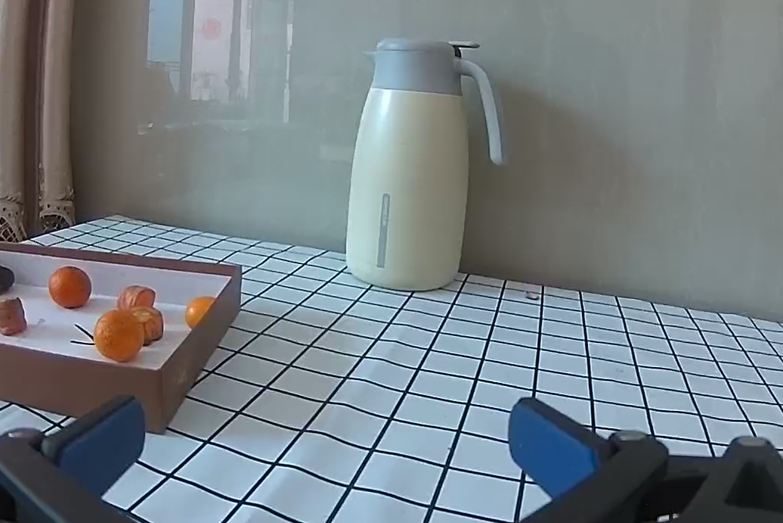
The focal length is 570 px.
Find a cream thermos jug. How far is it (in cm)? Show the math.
Location: (411, 147)
Edges: (406, 289), (447, 42)
Size in the image = sqrt((447 - 406)**2 + (289 - 42)**2) = 250 px
Real size ~ 27.4 cm
Distance from the camera = focal length * real size / size in the image = 570 * 27.4 / 250 = 62.5 cm
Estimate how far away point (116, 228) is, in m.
0.815
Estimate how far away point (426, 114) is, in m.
0.574
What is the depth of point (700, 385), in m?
0.416
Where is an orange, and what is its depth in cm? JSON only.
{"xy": [117, 332], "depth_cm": 41.0}
